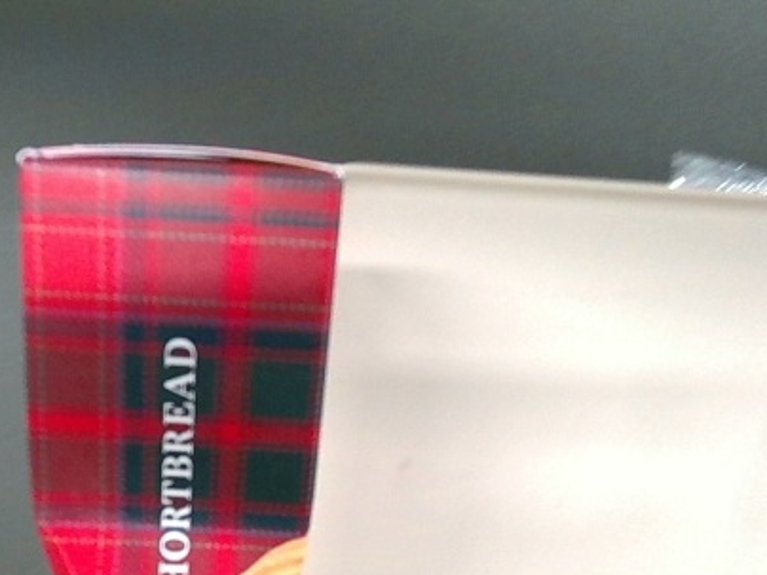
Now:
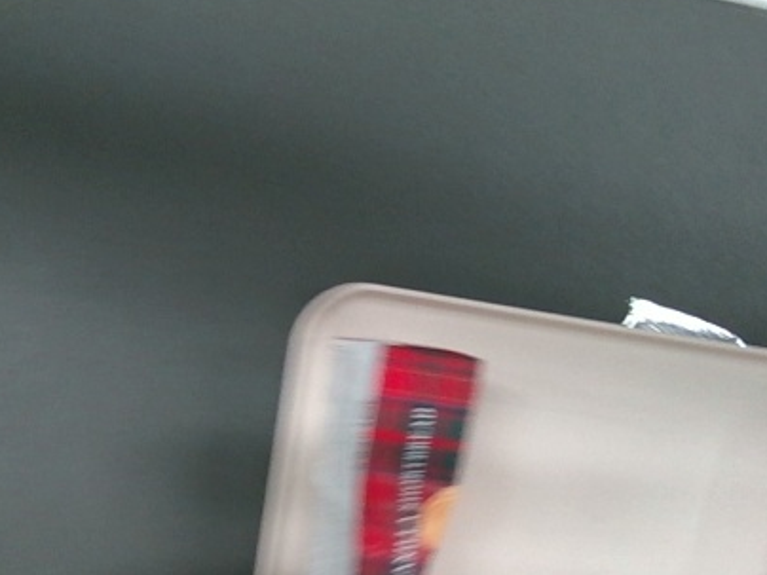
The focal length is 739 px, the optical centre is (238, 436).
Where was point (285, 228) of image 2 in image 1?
[248, 105]
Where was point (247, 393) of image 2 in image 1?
hidden
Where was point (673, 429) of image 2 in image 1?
[728, 306]
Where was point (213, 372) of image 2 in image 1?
hidden
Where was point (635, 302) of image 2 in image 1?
[678, 155]
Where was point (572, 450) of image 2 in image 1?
[609, 341]
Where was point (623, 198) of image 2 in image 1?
[658, 26]
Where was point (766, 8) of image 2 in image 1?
out of view
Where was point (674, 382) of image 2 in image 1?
[729, 249]
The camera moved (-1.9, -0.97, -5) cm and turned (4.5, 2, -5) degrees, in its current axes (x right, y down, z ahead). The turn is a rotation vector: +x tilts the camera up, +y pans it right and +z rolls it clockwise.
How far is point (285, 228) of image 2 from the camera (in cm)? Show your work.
Same point in image 1: (248, 105)
Lens distortion: small
With the camera's turn undone = (248, 105) rotated by (-4.5, -2, 5) degrees = (248, 173)
Shift in y = 173 - 228 = -55 px
Pixels from centre = 173 - 436 = -263 px
Depth = (focal length * move down - pixels from centre * move ahead) / shift = (739 * (-0.97) - (-263) * (-5)) / (-55) = (-716.83 - 1315) / (-55) = -2031.83 / (-55) = 36.9 cm
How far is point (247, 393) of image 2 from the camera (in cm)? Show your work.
Same point in image 1: hidden, so can't triangulate
Estimated depth: about 37.2 cm
